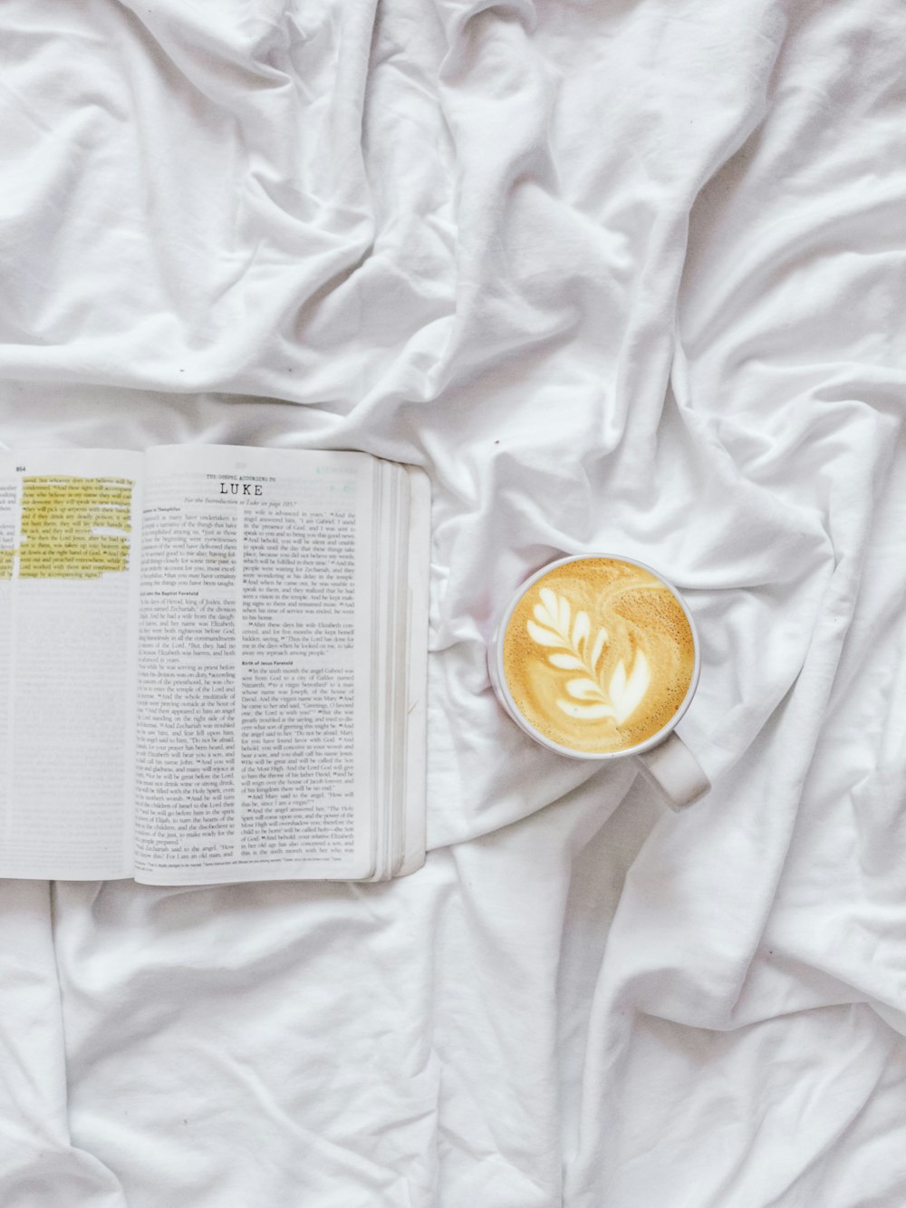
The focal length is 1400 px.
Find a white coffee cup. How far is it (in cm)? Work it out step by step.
Location: (652, 749)
Edge pixels: (515, 592), (701, 795)
Apparent span = sqrt((701 - 515)**2 + (795 - 592)**2) = 275 px
Physical span ~ 12.7 cm
Distance = focal length * physical span / apparent span = 1400 * 12.7 / 275 = 64.7 cm
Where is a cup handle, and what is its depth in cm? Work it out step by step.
Location: (674, 772)
Edge pixels: (655, 747), (696, 800)
Apparent span = sqrt((696 - 655)**2 + (800 - 747)**2) = 67 px
Physical span ~ 3.1 cm
Distance = focal length * physical span / apparent span = 1400 * 3.1 / 67 = 64.8 cm
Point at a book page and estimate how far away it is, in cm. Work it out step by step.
Location: (255, 667)
Edge pixels: (248, 877), (259, 449)
Apparent span = sqrt((259 - 248)**2 + (877 - 449)**2) = 428 px
Physical span ~ 21.5 cm
Distance = focal length * physical span / apparent span = 1400 * 21.5 / 428 = 70.3 cm
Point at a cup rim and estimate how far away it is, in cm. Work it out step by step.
Location: (527, 722)
Edge pixels: (529, 575), (650, 749)
Apparent span = sqrt((650 - 529)**2 + (749 - 575)**2) = 212 px
Physical span ~ 9.9 cm
Distance = focal length * physical span / apparent span = 1400 * 9.9 / 212 = 65.4 cm
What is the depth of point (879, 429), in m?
0.706
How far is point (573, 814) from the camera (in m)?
0.710
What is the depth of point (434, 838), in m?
0.717
